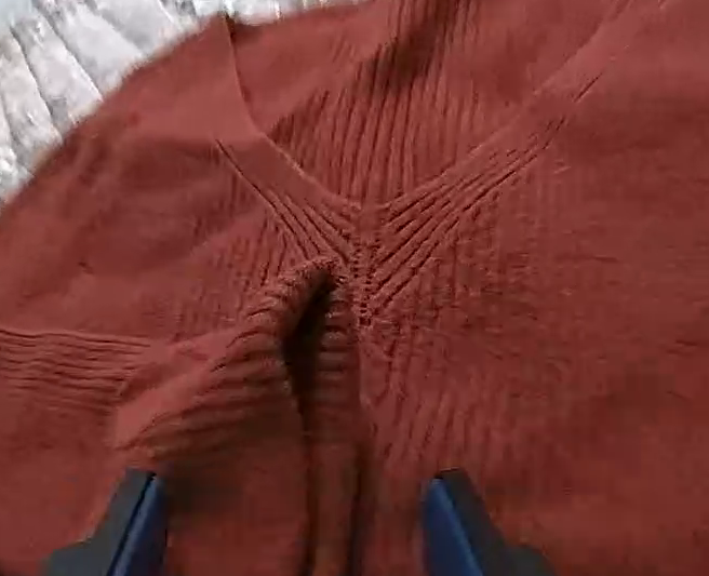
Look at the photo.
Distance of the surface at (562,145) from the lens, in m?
The camera is 0.152 metres from the surface at (562,145).

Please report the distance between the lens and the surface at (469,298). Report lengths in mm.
142 millimetres, roughly.

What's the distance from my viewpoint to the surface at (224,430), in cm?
It's 12.4 centimetres away.

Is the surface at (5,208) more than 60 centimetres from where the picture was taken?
No.

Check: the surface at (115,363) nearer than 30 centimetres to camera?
Yes.

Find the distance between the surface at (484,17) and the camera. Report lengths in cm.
Roughly 19.1 centimetres from the viewpoint.

